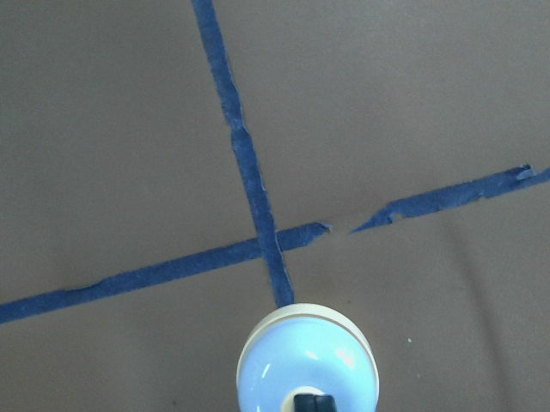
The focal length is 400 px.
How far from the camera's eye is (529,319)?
0.590 feet

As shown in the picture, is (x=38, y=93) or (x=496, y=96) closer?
(x=496, y=96)

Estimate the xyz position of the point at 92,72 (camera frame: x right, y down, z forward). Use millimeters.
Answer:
(-94, -68, 204)

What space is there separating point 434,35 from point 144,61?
0.464 ft

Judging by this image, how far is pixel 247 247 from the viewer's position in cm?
19.4

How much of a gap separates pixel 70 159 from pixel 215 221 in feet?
0.27

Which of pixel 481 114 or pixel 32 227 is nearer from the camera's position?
pixel 481 114

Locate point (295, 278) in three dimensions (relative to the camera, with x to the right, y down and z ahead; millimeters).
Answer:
(9, 36, 191)

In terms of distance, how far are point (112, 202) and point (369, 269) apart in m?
0.13

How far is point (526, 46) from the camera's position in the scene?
0.596 ft

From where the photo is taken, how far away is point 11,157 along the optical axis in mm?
208

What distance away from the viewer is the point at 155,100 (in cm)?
20.0

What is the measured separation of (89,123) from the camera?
20.4cm

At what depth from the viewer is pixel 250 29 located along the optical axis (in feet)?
0.64

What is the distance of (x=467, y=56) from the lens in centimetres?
18.4

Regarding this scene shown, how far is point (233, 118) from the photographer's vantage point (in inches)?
7.70

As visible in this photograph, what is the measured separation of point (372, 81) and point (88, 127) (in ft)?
0.47

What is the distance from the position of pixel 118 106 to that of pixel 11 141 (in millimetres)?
61

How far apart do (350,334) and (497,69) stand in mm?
138

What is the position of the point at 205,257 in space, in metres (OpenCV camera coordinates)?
(-0.035, 0.026, 0.196)
